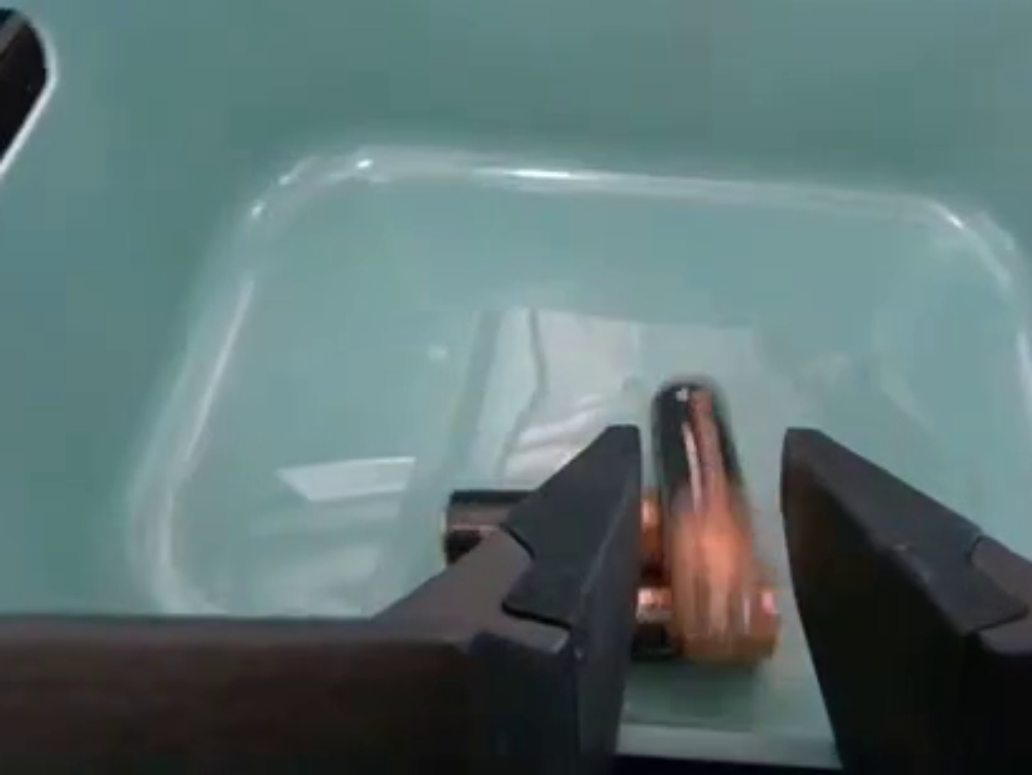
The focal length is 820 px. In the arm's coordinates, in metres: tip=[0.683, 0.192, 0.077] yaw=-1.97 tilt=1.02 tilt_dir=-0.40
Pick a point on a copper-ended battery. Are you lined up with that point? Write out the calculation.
Copper-ended battery: pixel (692, 528)
Going straight down, the gripper lands at: (705, 527)
Gap right in the image ≈ -0.002 m
Gap up in the image ≈ 0.000 m
Image right, in the arm's axes = (cos(yaw), sin(yaw)) = (cos(-1.97), sin(-1.97)) = (-0.389, -0.921)
Image up, in the arm's axes = (-sin(yaw), cos(yaw)) = (0.921, -0.389)
Move = gap right × image right + gap up × image up = -0.002 × (-0.389, -0.921) + 0.000 × (0.921, -0.389) = (0.001, 0.002) m
Target = tip + move = (0.683, 0.192) + (0.001, 0.002) = (0.684, 0.194) m
Distance to move = √(0.001² + 0.002²) = 0.002 m
Lined up (within 0.02 m)? 0.002 < 0.02, so yes
